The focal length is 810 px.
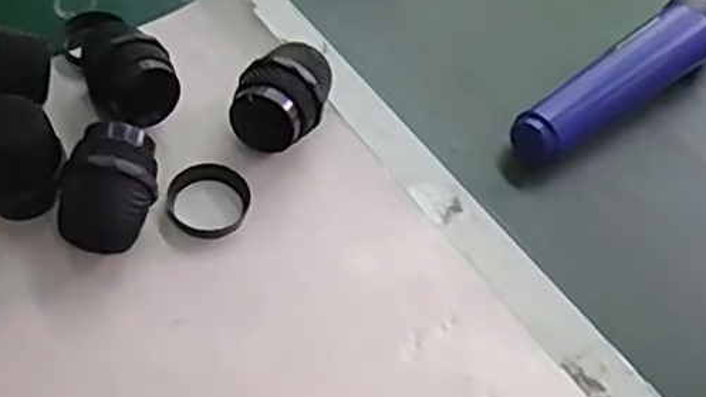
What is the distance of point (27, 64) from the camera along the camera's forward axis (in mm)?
430

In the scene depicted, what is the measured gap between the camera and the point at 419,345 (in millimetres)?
401

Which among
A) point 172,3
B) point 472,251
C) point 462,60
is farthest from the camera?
point 462,60

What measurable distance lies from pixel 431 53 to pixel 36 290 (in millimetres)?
341

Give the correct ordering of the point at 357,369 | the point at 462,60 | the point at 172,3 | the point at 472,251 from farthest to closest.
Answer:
the point at 462,60 > the point at 172,3 > the point at 472,251 > the point at 357,369

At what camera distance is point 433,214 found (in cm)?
45.4

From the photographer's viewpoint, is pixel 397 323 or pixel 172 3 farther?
pixel 172 3

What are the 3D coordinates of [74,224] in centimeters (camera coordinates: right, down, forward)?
(-13.9, 1.3, 38.8)

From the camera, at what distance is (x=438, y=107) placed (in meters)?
0.56

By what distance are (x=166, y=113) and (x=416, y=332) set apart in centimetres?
18.1

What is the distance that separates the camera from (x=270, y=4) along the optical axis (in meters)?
0.54

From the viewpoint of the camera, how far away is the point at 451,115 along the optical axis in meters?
0.56

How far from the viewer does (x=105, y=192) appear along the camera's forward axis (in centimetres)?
37.9

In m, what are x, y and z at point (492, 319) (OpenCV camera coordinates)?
(0.067, 0.060, 0.420)

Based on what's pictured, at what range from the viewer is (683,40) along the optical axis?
0.53 m

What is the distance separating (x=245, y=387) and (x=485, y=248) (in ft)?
0.50

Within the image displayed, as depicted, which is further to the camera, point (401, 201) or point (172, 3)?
point (172, 3)

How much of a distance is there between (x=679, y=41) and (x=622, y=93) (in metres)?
0.06

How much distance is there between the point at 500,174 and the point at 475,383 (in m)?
0.15

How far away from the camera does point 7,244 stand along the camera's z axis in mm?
399

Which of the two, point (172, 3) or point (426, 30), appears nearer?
point (172, 3)

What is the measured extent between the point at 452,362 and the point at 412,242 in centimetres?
6.9

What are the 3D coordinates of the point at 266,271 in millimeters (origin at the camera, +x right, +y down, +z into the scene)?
(-45, 37, 410)
